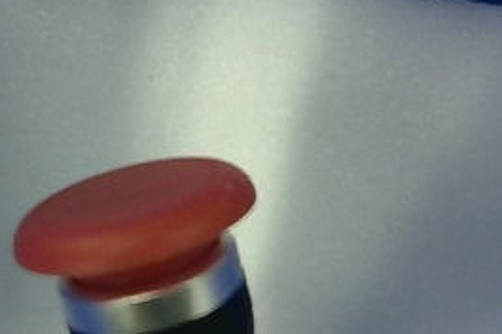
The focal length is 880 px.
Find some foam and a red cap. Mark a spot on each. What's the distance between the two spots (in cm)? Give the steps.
Foam: pixel (12, 55), depth ≈ 19.9 cm
Red cap: pixel (129, 230), depth ≈ 13.6 cm
Gap across the image ≈ 4.2 cm
Depth gap = 19.9 - 13.6 = 6.3 cm
Total distance = √(gap across the image² + depth gap²) = √(4.2² + 6.3²) = 7.6 cm
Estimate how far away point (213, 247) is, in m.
0.143
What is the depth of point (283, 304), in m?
0.211
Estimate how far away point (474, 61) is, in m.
0.201
